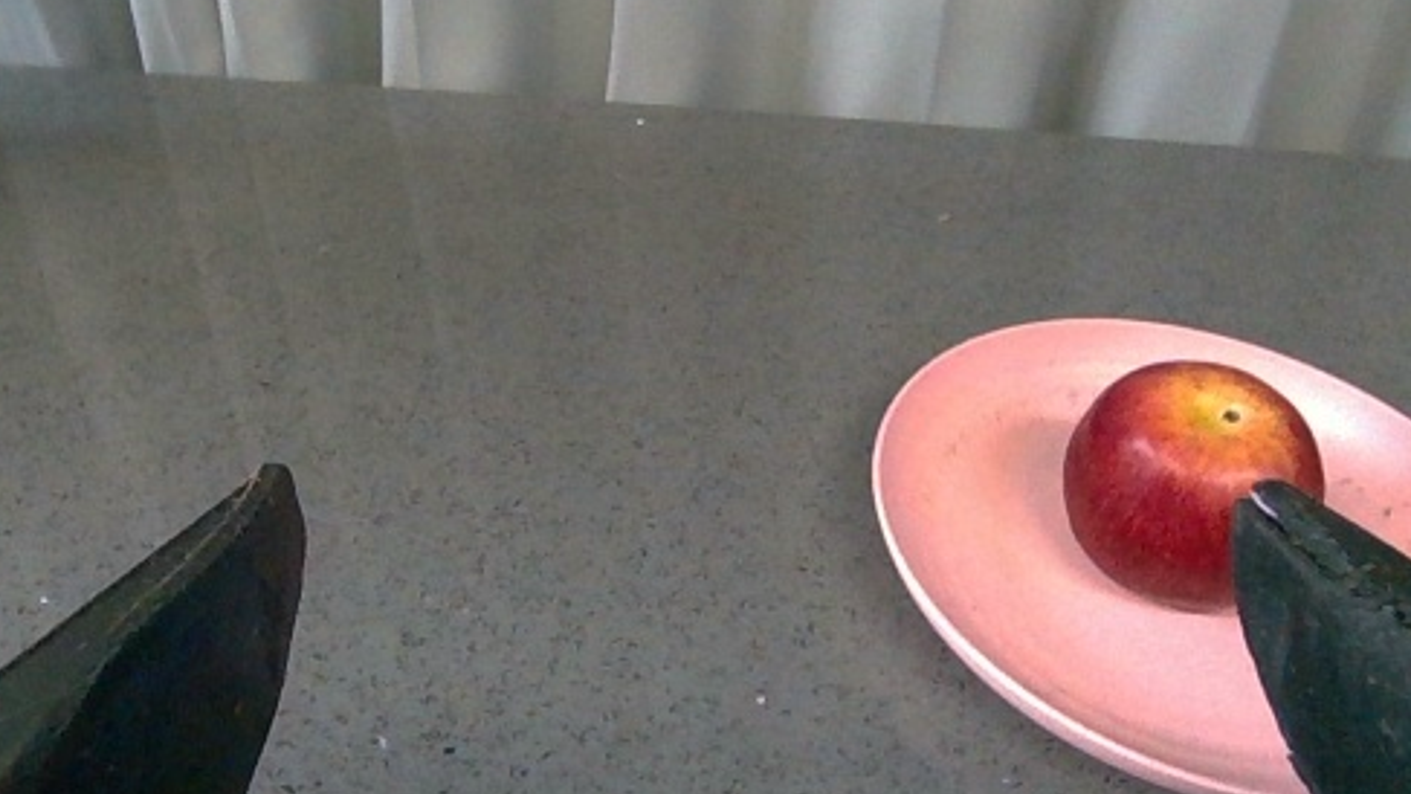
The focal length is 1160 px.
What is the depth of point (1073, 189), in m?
0.659
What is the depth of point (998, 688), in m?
0.343
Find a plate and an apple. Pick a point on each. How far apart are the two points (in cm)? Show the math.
Plate: at (957, 421), depth: about 46.6 cm
Apple: at (1183, 436), depth: about 36.5 cm
Offset in the image plane: about 4.6 cm
Depth offset = 46.6 - 36.5 = 10.1 cm
Total distance = sqrt(offset in the image plane^2 + depth offset^2) = sqrt(4.6^2 + 10.1^2) = 11.1 cm
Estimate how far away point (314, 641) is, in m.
0.386
